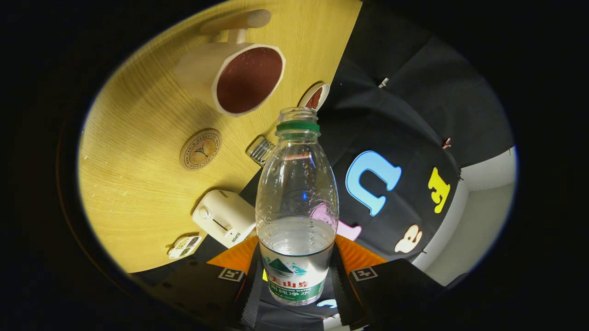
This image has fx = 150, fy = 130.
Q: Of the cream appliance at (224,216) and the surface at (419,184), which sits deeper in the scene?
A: Probably the surface at (419,184).
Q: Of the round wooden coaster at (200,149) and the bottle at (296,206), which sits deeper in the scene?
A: Probably the round wooden coaster.
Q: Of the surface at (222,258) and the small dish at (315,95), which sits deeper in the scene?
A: Probably the small dish at (315,95).
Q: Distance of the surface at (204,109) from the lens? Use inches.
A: 8.2 inches.
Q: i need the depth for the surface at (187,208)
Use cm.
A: Around 31.2 centimetres.
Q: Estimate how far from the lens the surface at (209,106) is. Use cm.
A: The depth is 21.4 centimetres.
